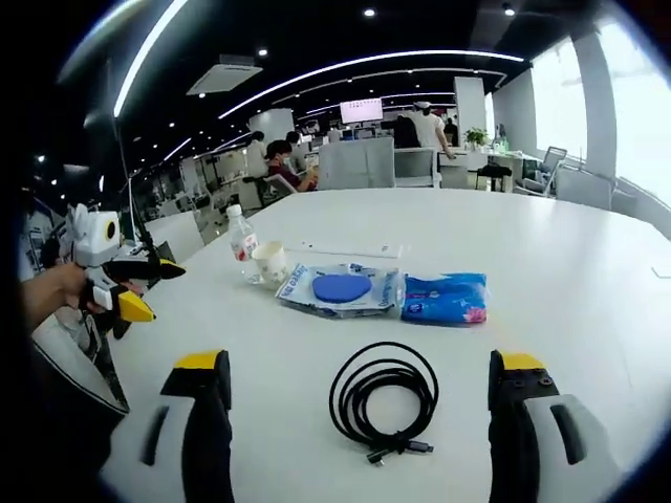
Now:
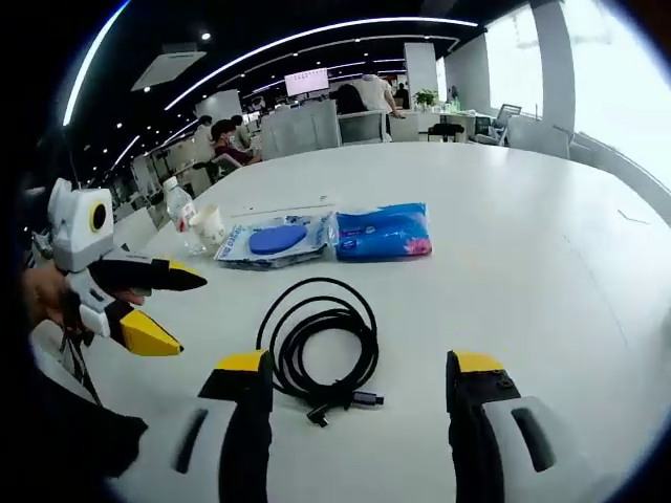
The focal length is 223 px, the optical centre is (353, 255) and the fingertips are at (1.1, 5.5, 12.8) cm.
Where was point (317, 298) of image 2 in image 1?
[386, 360]
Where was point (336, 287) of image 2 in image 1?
[404, 352]
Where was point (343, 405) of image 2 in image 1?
[397, 450]
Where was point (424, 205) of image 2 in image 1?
[485, 277]
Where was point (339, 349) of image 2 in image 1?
[400, 404]
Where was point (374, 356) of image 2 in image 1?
[429, 411]
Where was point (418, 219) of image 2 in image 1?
[478, 289]
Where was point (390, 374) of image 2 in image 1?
[442, 428]
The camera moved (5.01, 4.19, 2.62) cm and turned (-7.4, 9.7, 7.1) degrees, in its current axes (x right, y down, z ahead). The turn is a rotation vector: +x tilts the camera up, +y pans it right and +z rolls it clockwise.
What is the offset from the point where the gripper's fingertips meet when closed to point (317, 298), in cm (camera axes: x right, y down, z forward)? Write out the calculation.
Same point in image 1: (386, 360)
Lens distortion: too large to triangulate
Depth ≈ 25.9 cm
Right of the camera ≈ -4.3 cm
Down from the camera ≈ 5.1 cm
Offset = (right, down, depth) − fingertips = (-4.3, 5.1, 25.9) − (1.1, 5.5, 12.8) = (-5.4, -0.4, 13.1) cm
If I closed now, would that point be between the fingertips? no
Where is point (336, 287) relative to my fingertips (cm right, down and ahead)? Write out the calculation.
Same point in image 1: (404, 352)
Lens distortion: too large to triangulate
Depth ≈ 28.2 cm
Right of the camera = (x − centre x) × depth / focal length = (336 − 353) × 28.2 / 223 = -2.1 cm
Down from the camera = (y − centre y) × depth / focal length = (287 − 255) × 28.2 / 223 = 4.0 cm
Offset = (right, down, depth) − fingertips = (-2.1, 4.0, 28.2) − (1.1, 5.5, 12.8) = (-3.2, -1.5, 15.4) cm
If I closed now, would that point be between the fingertips? no
